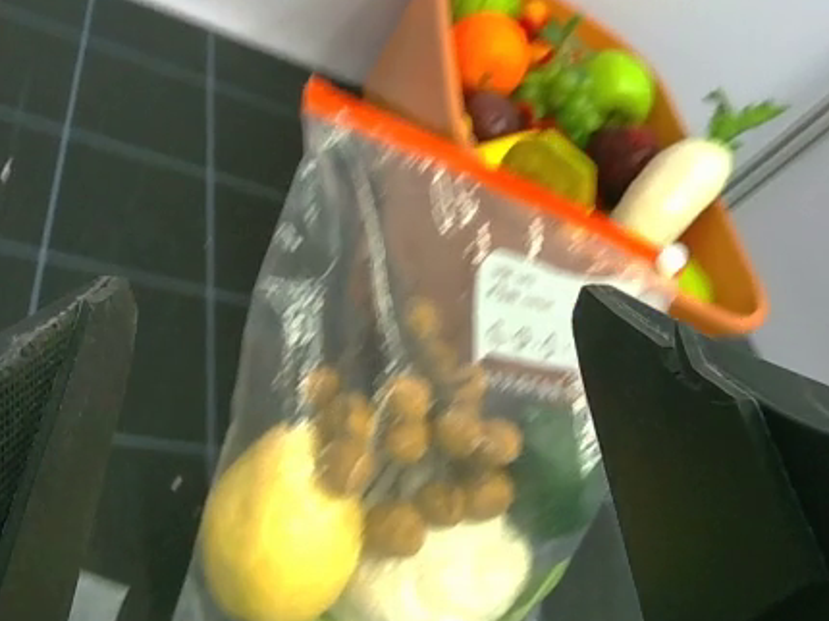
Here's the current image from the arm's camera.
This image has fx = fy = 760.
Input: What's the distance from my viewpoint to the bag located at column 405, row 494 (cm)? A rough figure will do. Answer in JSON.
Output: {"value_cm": 34}
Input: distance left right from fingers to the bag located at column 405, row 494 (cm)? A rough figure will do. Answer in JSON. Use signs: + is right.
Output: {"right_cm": 2}
